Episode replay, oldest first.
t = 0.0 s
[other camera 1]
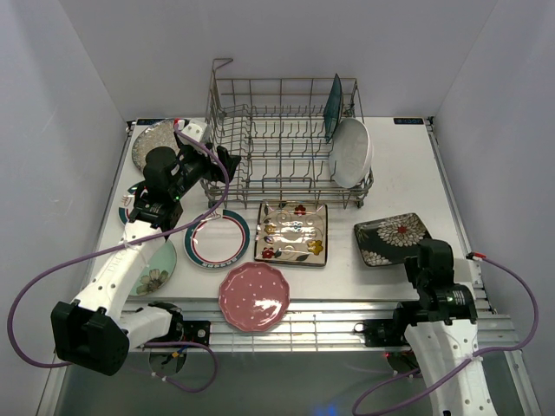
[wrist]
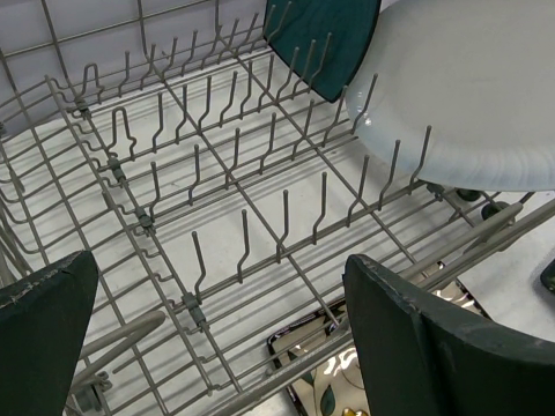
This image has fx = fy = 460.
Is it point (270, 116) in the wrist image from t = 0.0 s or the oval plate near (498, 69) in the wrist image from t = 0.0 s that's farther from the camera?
point (270, 116) in the wrist image from t = 0.0 s
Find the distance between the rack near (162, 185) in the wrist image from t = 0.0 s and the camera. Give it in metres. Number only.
0.520
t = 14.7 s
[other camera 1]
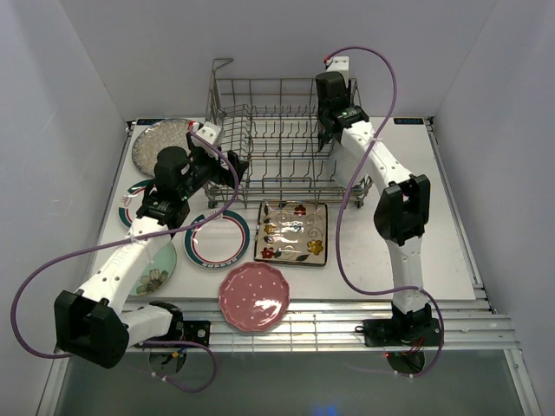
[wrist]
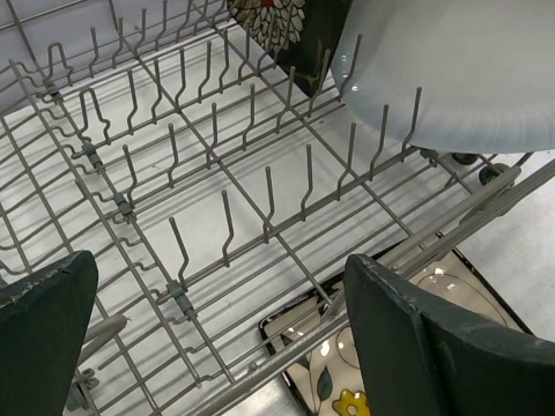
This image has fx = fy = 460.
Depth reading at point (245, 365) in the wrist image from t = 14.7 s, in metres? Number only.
0.396
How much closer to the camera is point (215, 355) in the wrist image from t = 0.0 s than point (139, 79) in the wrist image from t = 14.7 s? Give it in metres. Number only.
0.140
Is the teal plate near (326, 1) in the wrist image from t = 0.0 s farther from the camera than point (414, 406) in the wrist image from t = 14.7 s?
yes
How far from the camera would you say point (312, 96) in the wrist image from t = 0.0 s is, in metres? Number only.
0.627
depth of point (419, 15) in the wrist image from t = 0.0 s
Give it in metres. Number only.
0.455
